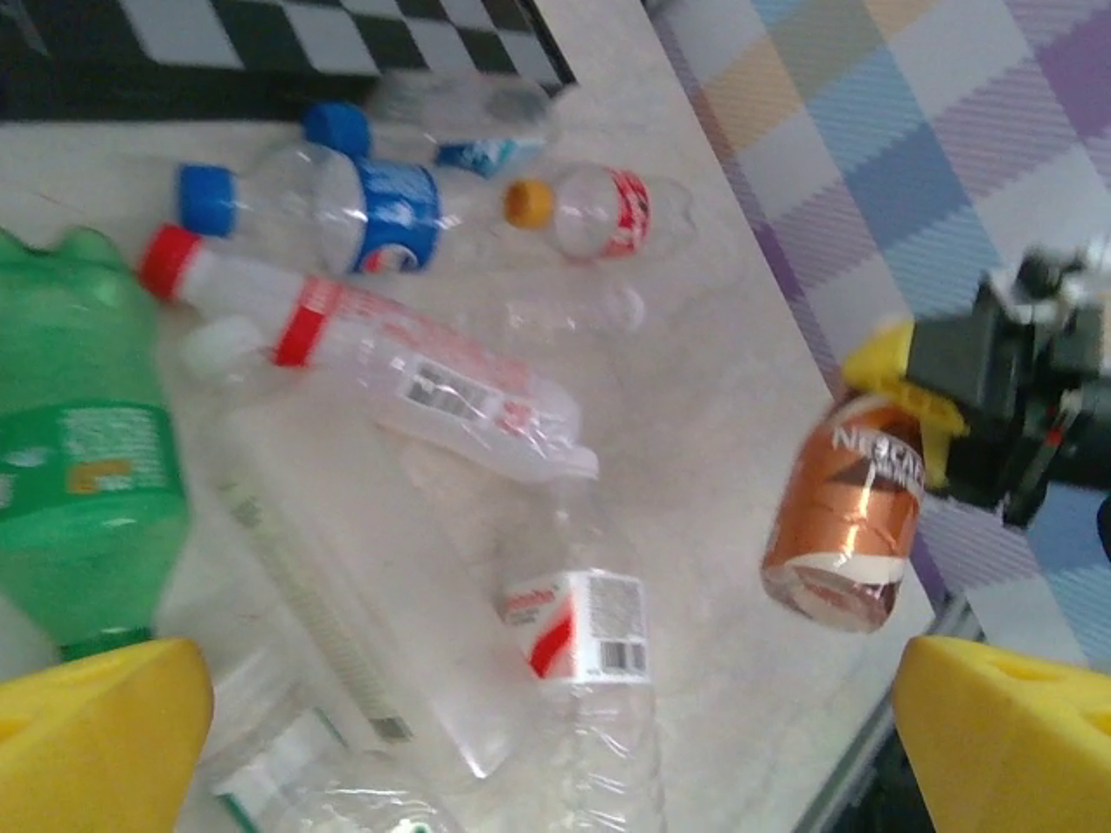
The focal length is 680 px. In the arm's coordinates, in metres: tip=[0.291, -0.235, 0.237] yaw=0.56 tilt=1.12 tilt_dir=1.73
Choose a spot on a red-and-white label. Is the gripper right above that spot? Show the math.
Red-and-white label: at (634, 212)
Going straight down, the gripper lands at: (169, 756)
Offset right in the picture ≈ 0.186 m
Offset up in the picture ≈ 0.327 m
Picture right, in the arm's axes = (cos(yaw), sin(yaw)) = (cos(0.56), sin(0.56)) = (0.847, 0.531)
Picture up, in the arm's axes = (-sin(yaw), cos(yaw)) = (-0.531, 0.847)
Move = offset right × picture right + offset up × picture up = 0.186 × (0.847, 0.531) + 0.327 × (-0.531, 0.847) = (-0.016, 0.376) m
Target = tip + move = (0.291, -0.235) + (-0.016, 0.376) = (0.275, 0.141) m
Distance to move = √((-0.016)² + 0.376²) = 0.376 m
Lined up (within 0.02 m)? 0.376 ≥ 0.02, so no
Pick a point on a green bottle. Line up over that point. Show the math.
Green bottle: at (94, 512)
Going straight down, the gripper lands at: (169, 756)
Offset right in the picture ≈ -0.049 m
Offset up in the picture ≈ 0.061 m
Picture right, in the arm's axes = (cos(yaw), sin(yaw)) = (cos(0.56), sin(0.56)) = (0.847, 0.531)
Picture up, in the arm's axes = (-sin(yaw), cos(yaw)) = (-0.531, 0.847)
Move = offset right × picture right + offset up × picture up = -0.049 × (0.847, 0.531) + 0.061 × (-0.531, 0.847) = (-0.074, 0.026) m
Target = tip + move = (0.291, -0.235) + (-0.074, 0.026) = (0.217, -0.209) m
Distance to move = √((-0.074)² + 0.026²) = 0.078 m
Lined up to begin with (within 0.02 m)? 0.078 ≥ 0.02, so no
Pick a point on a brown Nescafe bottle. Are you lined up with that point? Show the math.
Brown Nescafe bottle: at (846, 521)
Going straight down, the gripper lands at: (169, 756)
Offset right in the picture ≈ 0.208 m
Offset up in the picture ≈ 0.090 m
Picture right, in the arm's axes = (cos(yaw), sin(yaw)) = (cos(0.56), sin(0.56)) = (0.847, 0.531)
Picture up, in the arm's axes = (-sin(yaw), cos(yaw)) = (-0.531, 0.847)
Move = offset right × picture right + offset up × picture up = 0.208 × (0.847, 0.531) + 0.090 × (-0.531, 0.847) = (0.128, 0.187) m
Target = tip + move = (0.291, -0.235) + (0.128, 0.187) = (0.419, -0.048) m
Distance to move = √(0.128² + 0.187²) = 0.227 m
Lined up (within 0.02 m)? 0.227 ≥ 0.02, so no
